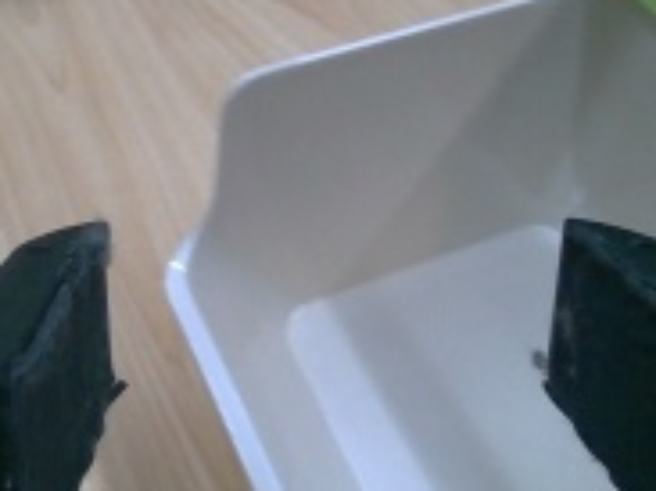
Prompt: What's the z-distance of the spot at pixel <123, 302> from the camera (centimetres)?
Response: That's 27.0 centimetres.

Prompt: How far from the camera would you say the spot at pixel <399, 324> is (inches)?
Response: Its depth is about 11.1 inches.

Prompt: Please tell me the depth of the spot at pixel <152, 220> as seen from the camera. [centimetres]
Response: It's roughly 29.4 centimetres from the lens.

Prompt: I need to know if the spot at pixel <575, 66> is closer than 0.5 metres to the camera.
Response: Yes

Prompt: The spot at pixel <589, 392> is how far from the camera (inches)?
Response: Roughly 3.8 inches from the viewpoint.

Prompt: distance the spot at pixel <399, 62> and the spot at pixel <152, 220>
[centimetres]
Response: 11.9 centimetres or so.

